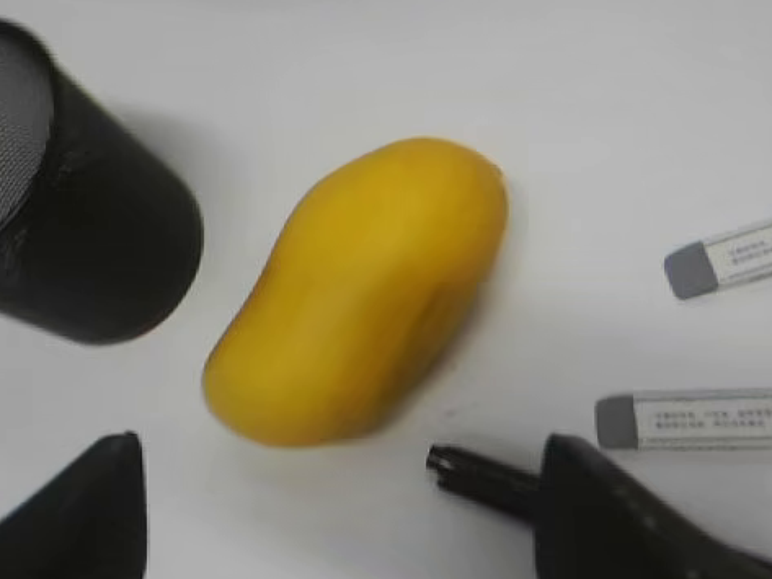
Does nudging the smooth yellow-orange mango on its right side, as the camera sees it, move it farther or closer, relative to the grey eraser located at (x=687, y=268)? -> Farther
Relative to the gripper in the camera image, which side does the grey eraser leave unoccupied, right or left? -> Left
